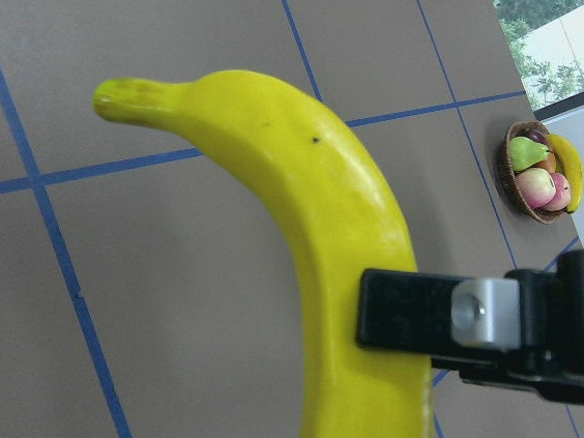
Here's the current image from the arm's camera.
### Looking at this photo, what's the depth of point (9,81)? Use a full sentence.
Point (9,81) sits 16.4 inches from the camera.

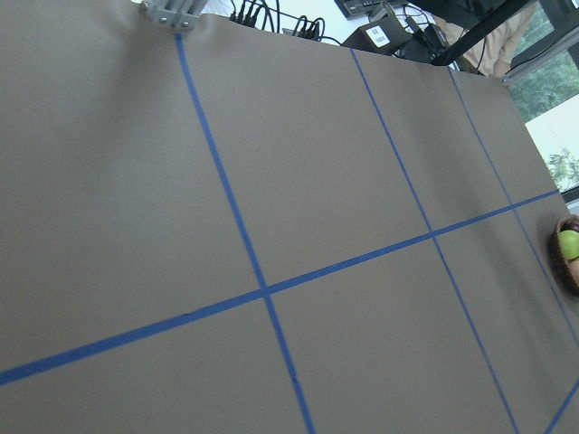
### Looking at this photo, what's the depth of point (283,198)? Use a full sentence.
Point (283,198) sits 22.0 inches from the camera.

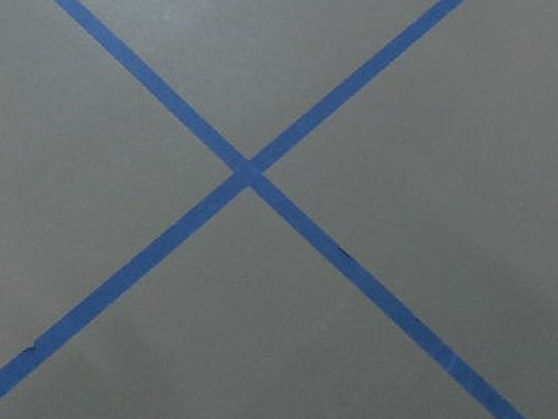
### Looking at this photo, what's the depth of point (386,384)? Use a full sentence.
Point (386,384) sits 13.1 inches from the camera.

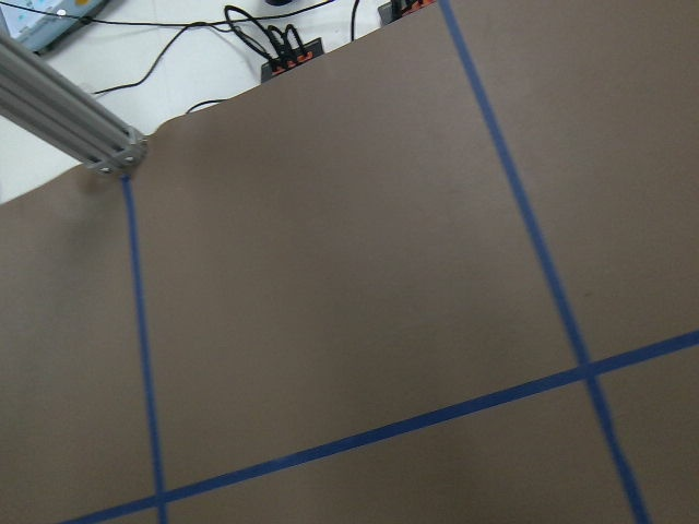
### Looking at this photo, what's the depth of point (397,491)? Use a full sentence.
Point (397,491) sits 15.6 inches from the camera.

